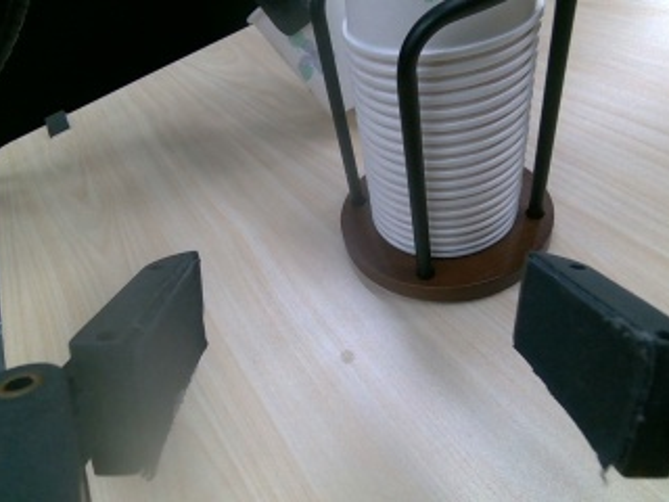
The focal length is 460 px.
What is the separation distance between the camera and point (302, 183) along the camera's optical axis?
0.297 m

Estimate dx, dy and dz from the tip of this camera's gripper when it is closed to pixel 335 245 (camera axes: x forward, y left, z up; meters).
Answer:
(0.141, 0.005, 0.009)

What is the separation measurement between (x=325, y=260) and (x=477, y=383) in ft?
0.331

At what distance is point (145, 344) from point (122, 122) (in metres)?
0.406

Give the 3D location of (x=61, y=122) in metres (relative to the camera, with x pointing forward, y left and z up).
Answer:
(0.436, 0.269, 0.127)

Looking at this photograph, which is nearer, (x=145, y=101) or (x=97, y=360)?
(x=97, y=360)

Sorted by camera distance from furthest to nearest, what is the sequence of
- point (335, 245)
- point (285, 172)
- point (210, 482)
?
point (285, 172)
point (335, 245)
point (210, 482)

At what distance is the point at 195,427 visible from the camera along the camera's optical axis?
198 millimetres

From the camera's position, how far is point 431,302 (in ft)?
0.711

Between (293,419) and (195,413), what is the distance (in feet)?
0.153

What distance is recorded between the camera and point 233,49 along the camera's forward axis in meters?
0.470

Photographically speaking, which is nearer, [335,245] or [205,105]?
[335,245]

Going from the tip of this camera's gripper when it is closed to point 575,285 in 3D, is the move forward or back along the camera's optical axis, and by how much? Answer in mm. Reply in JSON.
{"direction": "back", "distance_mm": 29}

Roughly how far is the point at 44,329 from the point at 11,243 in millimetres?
107

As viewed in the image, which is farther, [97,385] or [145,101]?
[145,101]

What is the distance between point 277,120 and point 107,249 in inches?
6.25

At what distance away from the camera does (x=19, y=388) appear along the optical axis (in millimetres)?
59

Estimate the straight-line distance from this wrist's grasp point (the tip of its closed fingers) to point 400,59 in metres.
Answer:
0.070

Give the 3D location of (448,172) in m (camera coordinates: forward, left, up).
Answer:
(0.181, -0.045, 0.031)

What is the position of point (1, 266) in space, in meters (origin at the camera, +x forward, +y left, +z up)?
(0.304, 0.231, -0.011)

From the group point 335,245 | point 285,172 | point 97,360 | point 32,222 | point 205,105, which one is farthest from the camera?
point 205,105

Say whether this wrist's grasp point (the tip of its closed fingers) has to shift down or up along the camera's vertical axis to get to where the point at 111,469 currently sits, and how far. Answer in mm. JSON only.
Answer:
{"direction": "down", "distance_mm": 28}

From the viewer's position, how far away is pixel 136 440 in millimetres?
68

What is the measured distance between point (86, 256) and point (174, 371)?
0.828 feet

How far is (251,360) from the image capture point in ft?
0.705

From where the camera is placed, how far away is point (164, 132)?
0.383m

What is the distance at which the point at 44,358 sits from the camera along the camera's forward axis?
0.241 metres
